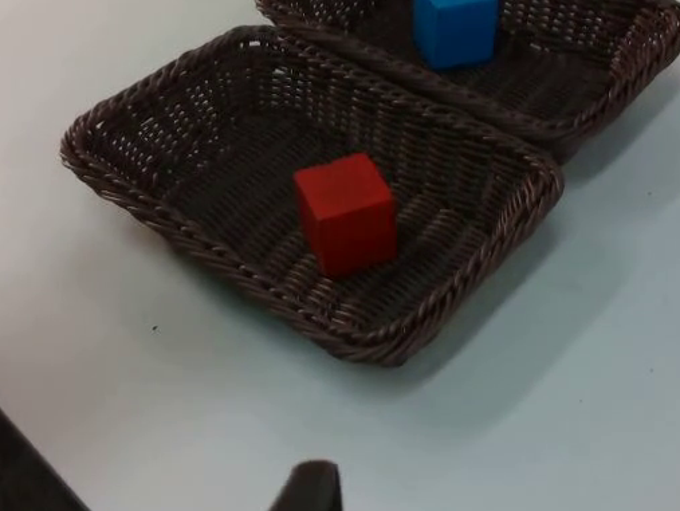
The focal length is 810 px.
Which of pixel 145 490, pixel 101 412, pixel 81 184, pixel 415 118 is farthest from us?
pixel 81 184

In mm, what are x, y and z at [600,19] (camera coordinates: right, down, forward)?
(199, -180, 630)

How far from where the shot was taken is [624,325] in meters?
0.48

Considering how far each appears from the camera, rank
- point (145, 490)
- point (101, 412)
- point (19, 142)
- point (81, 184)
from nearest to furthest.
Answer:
point (145, 490) → point (101, 412) → point (81, 184) → point (19, 142)

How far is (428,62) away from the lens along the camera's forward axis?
2.135 feet

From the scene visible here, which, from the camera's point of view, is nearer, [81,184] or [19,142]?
[81,184]

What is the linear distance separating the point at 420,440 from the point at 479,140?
0.646 feet

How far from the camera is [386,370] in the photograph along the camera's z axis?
470 millimetres

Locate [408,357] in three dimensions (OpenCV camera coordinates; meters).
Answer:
(0.036, 0.054, 0.432)

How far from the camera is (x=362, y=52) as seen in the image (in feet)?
1.89

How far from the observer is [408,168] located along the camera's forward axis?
565 mm

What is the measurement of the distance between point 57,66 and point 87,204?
18.7 centimetres

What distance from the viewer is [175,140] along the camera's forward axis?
0.60 meters

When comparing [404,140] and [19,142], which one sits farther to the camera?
[19,142]

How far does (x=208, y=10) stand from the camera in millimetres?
767

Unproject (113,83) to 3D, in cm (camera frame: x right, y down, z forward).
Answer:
(-18.6, -14.1, 69.4)

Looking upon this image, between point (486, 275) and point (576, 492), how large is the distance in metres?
0.12

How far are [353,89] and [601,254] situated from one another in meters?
0.20

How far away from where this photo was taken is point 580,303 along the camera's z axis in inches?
19.50

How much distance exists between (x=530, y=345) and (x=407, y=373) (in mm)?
76

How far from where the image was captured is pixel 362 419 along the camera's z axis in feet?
1.47

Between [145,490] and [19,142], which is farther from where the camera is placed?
[19,142]

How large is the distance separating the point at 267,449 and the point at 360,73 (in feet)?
0.90
